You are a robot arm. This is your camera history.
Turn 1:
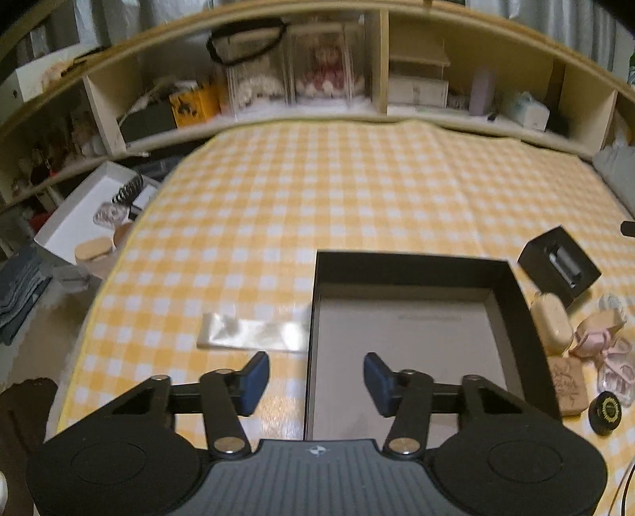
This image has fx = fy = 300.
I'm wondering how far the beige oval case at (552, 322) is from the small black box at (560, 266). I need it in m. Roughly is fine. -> 0.13 m
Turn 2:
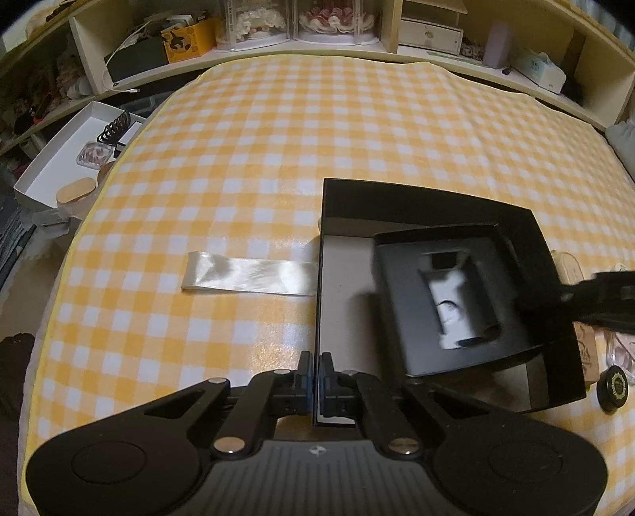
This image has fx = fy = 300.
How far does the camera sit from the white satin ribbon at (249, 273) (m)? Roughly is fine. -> 0.25 m
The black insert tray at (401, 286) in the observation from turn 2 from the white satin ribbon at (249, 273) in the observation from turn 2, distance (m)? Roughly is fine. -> 0.13 m
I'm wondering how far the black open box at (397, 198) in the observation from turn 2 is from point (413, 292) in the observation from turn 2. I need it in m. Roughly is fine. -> 0.09 m
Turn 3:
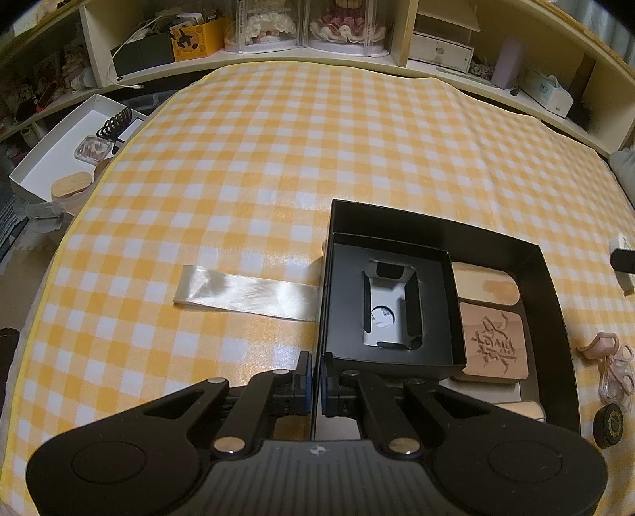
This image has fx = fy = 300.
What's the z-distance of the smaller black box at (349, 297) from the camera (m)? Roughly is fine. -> 0.21 m
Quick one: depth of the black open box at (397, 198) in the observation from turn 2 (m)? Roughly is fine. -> 0.23 m
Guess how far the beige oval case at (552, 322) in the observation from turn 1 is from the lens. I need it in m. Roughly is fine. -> 0.25 m
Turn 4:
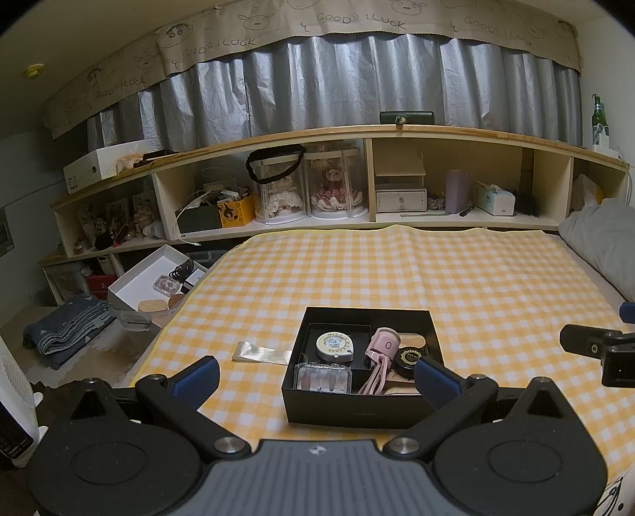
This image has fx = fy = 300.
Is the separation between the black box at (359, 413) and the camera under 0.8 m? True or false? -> true
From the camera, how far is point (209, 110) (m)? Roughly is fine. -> 0.98 m
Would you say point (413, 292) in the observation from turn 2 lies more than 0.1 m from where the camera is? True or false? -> true
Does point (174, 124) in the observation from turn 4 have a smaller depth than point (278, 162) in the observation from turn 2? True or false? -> false
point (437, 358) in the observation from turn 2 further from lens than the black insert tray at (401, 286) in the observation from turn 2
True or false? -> false
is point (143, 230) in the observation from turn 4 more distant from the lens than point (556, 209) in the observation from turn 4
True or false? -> true
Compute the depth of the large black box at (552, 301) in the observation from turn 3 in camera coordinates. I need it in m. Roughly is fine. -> 0.20 m
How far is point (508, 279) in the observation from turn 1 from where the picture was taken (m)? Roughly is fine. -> 0.26 m
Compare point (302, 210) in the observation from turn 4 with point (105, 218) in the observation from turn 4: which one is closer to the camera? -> point (302, 210) in the observation from turn 4
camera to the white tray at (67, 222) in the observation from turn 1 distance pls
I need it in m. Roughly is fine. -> 0.49 m
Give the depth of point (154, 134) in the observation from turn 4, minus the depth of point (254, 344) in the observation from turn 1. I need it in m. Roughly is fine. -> 0.78 m
